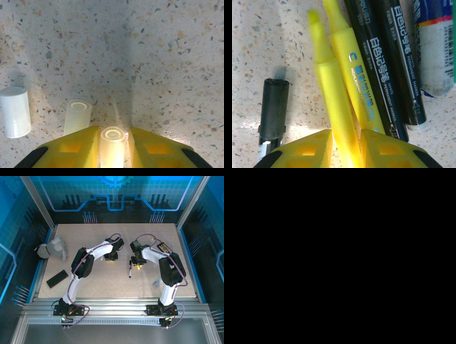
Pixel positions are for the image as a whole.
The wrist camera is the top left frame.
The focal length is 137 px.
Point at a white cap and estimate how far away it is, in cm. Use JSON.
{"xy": [14, 112], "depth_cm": 8.5}
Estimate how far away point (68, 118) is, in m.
0.095
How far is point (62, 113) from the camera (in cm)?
9.5
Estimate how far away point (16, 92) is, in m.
0.086
